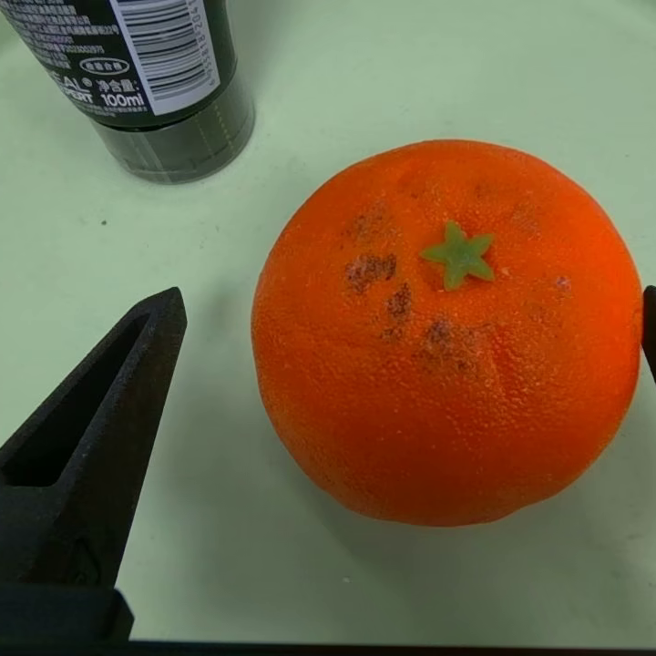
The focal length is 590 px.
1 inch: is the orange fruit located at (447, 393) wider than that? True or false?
True

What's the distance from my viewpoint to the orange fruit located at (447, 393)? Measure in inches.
Approx. 3.4 inches

